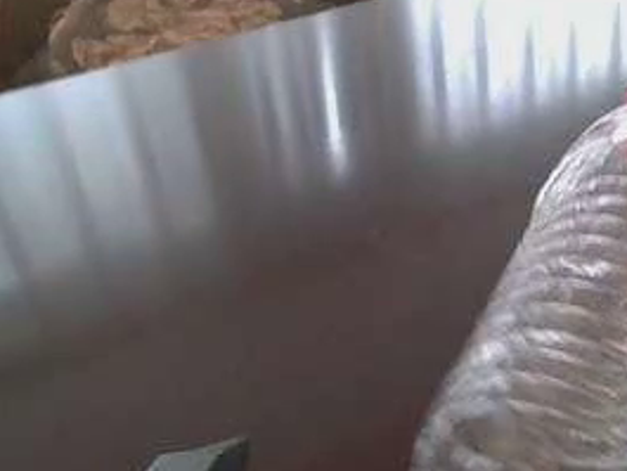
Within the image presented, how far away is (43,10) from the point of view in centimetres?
142.5

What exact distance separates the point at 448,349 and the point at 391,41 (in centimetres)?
27.1

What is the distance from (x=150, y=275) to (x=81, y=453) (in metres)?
0.094

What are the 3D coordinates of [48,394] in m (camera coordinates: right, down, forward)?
(-0.091, 0.055, 0.335)

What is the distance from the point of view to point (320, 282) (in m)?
0.366

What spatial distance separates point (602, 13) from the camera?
54.1 cm

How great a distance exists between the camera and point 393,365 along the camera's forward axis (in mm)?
320

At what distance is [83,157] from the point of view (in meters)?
0.479

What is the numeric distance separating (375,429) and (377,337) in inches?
1.75

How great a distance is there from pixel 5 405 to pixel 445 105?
256 millimetres

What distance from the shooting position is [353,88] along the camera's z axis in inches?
19.82

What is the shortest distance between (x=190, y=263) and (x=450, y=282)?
0.108 metres

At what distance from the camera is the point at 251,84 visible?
526 millimetres

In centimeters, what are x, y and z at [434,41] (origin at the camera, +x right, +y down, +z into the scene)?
(7.1, -11.3, 53.9)

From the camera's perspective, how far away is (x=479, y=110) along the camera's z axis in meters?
0.464

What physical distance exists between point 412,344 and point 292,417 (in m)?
0.051

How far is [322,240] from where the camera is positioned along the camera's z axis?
1.279 ft

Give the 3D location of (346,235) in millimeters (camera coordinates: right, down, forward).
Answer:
(15, 0, 391)
